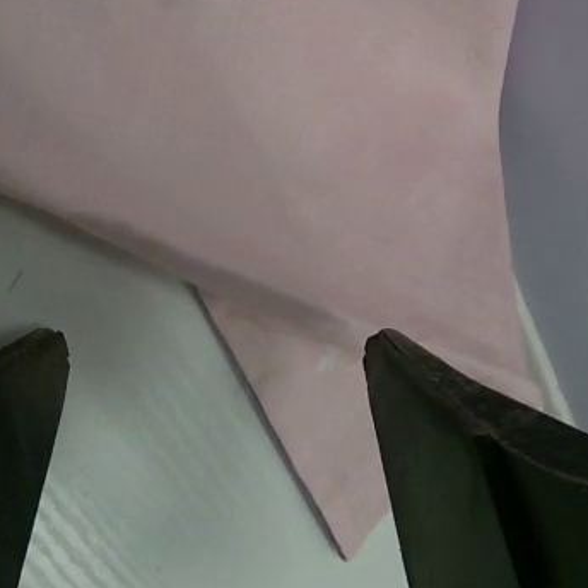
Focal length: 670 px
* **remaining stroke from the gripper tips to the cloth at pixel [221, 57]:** 7.0 cm
